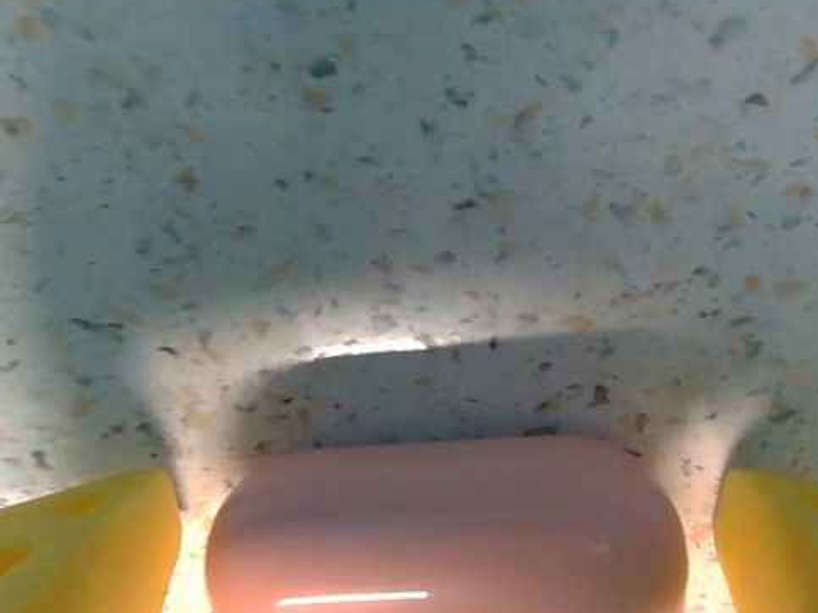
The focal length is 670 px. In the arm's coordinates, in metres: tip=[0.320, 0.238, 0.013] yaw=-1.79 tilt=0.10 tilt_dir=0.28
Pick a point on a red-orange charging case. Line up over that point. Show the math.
Red-orange charging case: at (447, 564)
Where the gripper would land: (445, 503)
Gap right in the image ≈ 0.001 m
Gap up in the image ≈ 0.005 m (measured in the arm's xy plane; from this camera angle, the point appears below the landing spot)
Image right, in the arm's axes = (cos(yaw), sin(yaw)) = (cos(-1.79), sin(-1.79)) = (-0.217, -0.976)
Image up, in the arm's axes = (-sin(yaw), cos(yaw)) = (0.976, -0.217)
Move = gap right × image right + gap up × image up = 0.001 × (-0.217, -0.976) + 0.005 × (0.976, -0.217) = (0.005, -0.002) m
New position = tip + move = (0.320, 0.238) + (0.005, -0.002) = (0.325, 0.236) m
Length of the move = √(0.005² + (-0.002)²) = 0.005 m
Lined up to begin with (within 0.02 m)? 0.005 < 0.02, so yes
